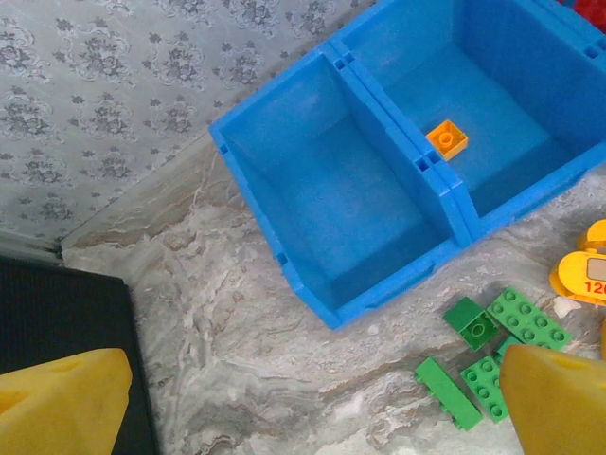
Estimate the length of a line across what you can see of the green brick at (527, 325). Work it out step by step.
Physical span ≈ 3.2 cm
Endpoints: (517, 338), (540, 310)
Span in pixels = √((540 - 517)² + (338 - 310)²) = 36 px
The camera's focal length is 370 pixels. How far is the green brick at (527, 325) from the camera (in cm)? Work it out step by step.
Depth = focal length · physical span / span in pixels = 370 · 3.2 / 36 = 32.9 cm
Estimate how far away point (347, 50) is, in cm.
36.0
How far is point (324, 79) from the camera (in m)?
0.40
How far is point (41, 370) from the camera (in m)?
0.08
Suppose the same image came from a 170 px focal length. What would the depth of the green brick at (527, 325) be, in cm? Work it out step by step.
Depth = focal length · physical span / span in pixels = 170 · 3.2 / 36 = 15.1 cm
